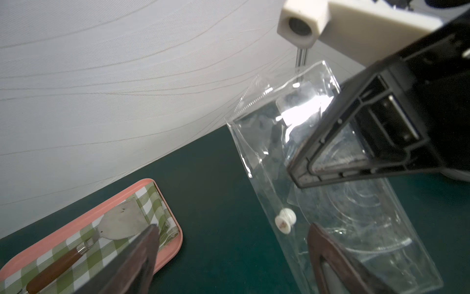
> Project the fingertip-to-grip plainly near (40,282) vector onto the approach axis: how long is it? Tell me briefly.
Around 8.8 centimeters forward.
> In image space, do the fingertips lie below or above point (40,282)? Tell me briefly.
The fingertips appear above point (40,282) in the 2D image.
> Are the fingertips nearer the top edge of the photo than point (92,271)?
Yes.
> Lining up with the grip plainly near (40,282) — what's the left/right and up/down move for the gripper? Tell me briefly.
32.9 centimeters left and 23.8 centimeters down.
